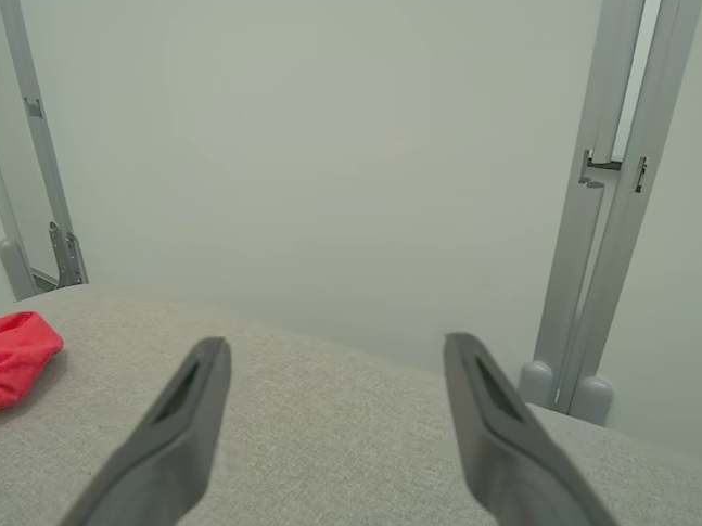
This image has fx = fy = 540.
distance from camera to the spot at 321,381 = 42 cm
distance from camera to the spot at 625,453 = 36 cm
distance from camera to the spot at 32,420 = 36 cm
